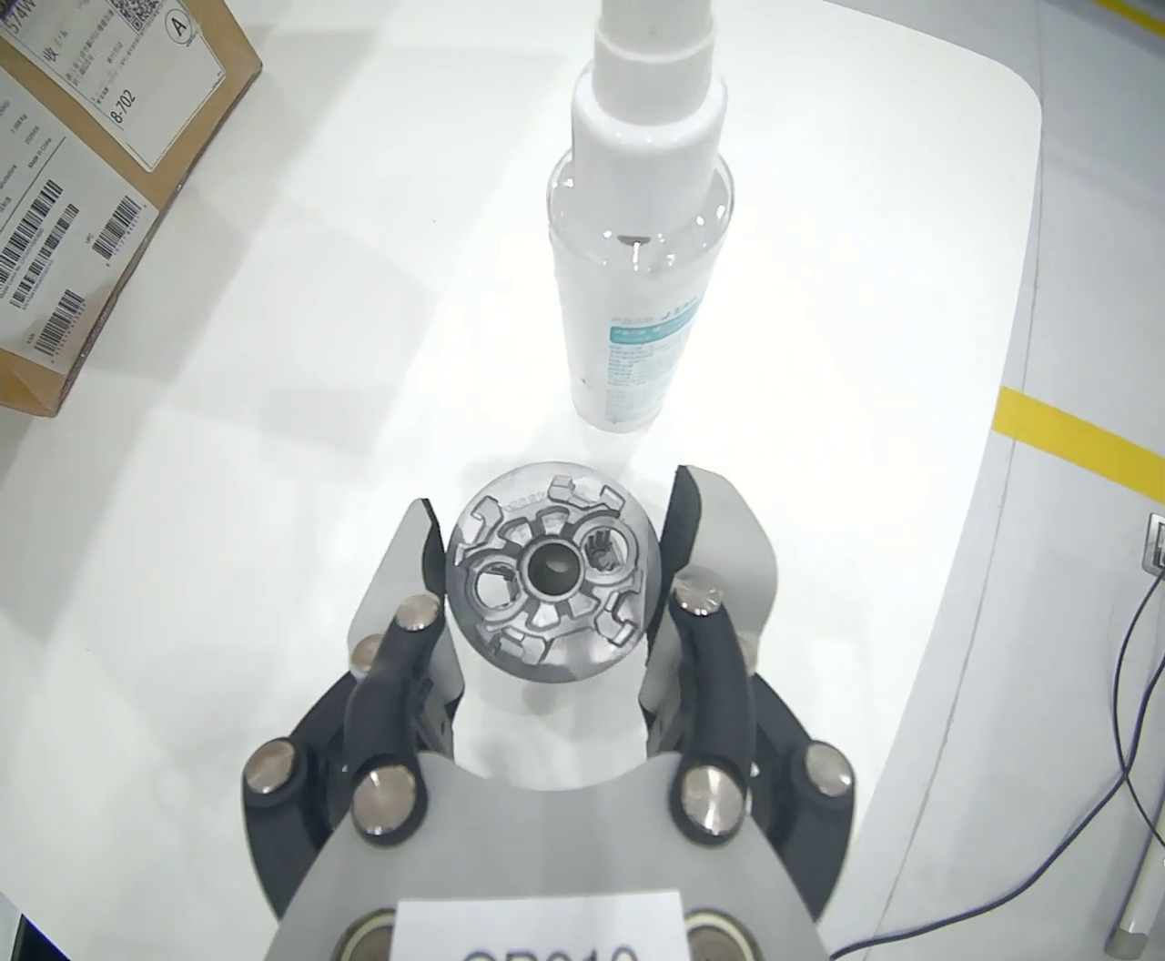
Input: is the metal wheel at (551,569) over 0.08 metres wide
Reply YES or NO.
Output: NO.
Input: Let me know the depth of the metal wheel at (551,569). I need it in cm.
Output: About 10.6 centimetres.
